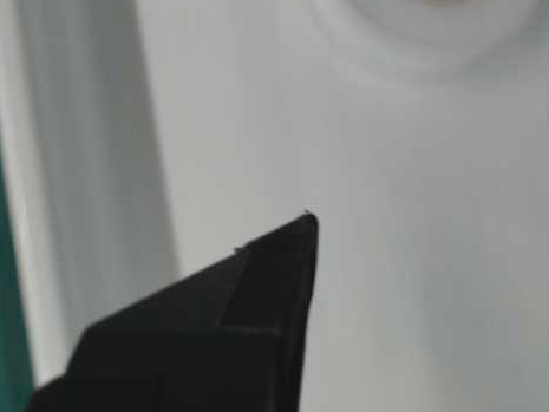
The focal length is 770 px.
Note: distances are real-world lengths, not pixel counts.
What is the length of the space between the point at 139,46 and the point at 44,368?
4.15 inches

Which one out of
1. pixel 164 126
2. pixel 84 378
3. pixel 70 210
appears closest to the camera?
pixel 84 378

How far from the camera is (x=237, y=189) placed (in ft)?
0.793

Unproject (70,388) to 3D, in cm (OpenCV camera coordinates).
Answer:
(-2.2, 2.0, 8.4)

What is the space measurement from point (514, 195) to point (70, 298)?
0.492 feet

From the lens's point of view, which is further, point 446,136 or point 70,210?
point 446,136

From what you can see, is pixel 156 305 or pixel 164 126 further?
pixel 164 126

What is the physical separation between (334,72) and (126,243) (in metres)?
0.087

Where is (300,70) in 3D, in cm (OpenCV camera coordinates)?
(0.8, -4.4, 25.0)

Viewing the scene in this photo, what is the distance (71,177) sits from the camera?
21.4cm

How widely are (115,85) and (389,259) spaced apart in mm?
103

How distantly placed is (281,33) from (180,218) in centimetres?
6.9

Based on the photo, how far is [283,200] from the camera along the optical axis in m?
0.244

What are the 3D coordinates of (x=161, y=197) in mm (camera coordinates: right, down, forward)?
(-35, -3, 237)

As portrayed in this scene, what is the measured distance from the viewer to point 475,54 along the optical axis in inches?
10.07

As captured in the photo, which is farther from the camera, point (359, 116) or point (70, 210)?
point (359, 116)

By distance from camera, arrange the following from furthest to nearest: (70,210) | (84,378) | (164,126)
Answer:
(164,126) > (70,210) > (84,378)

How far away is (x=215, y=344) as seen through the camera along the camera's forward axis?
0.091 meters

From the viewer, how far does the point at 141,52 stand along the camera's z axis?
24.1cm

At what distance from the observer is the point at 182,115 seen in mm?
242

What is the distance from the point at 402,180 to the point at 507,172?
0.124 ft

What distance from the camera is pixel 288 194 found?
9.63 inches

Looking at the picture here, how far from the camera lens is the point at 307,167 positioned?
247mm
